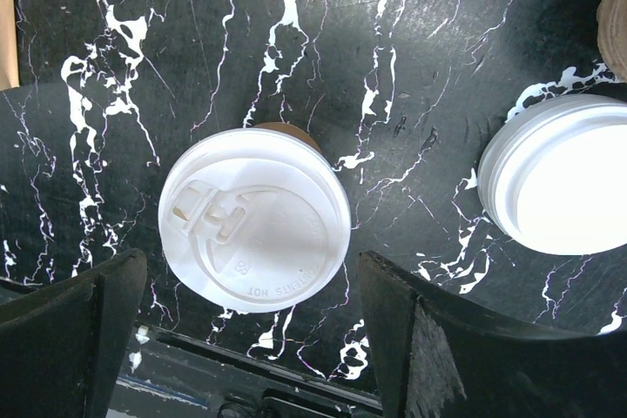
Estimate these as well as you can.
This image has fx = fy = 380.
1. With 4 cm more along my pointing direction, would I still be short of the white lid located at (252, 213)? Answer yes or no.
No
